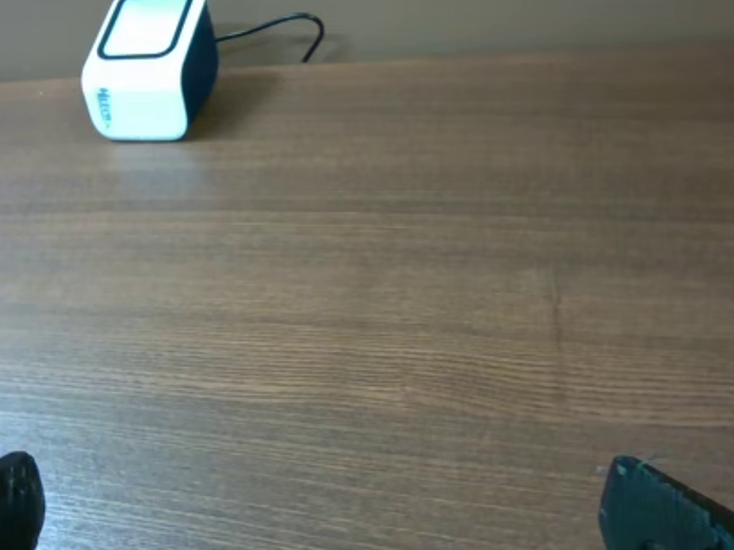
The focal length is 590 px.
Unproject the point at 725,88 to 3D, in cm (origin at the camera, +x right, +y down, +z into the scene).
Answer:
(27.8, -14.5, 47.2)

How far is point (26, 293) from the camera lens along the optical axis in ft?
1.177

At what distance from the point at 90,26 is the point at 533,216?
48.4 centimetres

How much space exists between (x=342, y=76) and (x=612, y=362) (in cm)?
36.1

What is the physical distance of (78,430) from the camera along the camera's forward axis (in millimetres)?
284

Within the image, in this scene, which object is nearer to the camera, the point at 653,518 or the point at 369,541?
the point at 653,518

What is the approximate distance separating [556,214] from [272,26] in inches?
13.40

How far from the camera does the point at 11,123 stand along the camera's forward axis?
20.83 inches

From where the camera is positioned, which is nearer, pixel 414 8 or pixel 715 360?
pixel 715 360

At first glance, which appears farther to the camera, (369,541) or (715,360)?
(715,360)

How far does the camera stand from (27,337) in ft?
1.088

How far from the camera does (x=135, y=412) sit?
0.290m

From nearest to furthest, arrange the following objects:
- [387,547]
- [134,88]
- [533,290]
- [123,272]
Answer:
[387,547] → [533,290] → [123,272] → [134,88]

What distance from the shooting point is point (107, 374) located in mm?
308

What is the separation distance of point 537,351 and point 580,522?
0.086 m

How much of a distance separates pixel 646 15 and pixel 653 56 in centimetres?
3.9

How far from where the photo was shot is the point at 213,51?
0.506 meters

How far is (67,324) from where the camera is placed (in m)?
0.337

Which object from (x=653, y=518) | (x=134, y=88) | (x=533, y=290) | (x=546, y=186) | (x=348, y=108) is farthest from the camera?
(x=348, y=108)

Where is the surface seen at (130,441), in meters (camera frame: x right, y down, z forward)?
(-0.116, 0.082, 0.278)

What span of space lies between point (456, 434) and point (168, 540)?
0.135 metres

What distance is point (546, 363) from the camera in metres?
0.297

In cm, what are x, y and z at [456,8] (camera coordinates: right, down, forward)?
(8.0, -24.2, 53.3)
